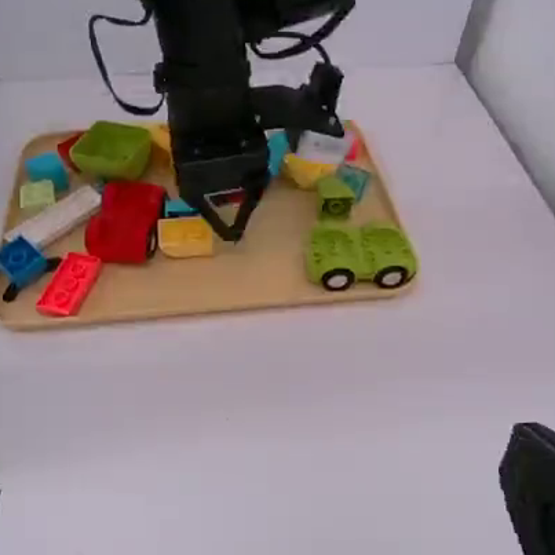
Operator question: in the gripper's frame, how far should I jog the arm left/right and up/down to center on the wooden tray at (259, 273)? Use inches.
The in-plane displacement from the gripper axis to the wooden tray at (259, 273) amounts to 0.4 inches to the right and 6.1 inches down.
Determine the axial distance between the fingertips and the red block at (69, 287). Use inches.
I'd say 13.2 inches.
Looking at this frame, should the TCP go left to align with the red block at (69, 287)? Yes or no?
Yes
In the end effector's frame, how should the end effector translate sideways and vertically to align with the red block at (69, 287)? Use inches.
To center the red block at (69, 287) on the tool axis, the gripper moves 6.1 inches to the left and 6.0 inches down.
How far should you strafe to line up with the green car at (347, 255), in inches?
3.4 inches to the right, approximately.
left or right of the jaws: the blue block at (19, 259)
Should be left.
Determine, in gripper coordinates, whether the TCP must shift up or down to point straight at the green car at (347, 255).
In the gripper's own frame, pointing straight at the green car at (347, 255) requires the gripper to move down.
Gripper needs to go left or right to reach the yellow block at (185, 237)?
Hmm, left.
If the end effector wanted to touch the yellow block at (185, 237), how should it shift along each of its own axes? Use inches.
You'd move 2.3 inches to the left, 4.8 inches down and 14.8 inches forward.
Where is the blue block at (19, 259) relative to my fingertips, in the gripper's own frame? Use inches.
In the end effector's frame, the offset from the fingertips to the blue block at (19, 259) is 7.8 inches to the left, 5.2 inches down and 13.7 inches forward.
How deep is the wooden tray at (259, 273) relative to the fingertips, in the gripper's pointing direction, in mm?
It's 367 millimetres.
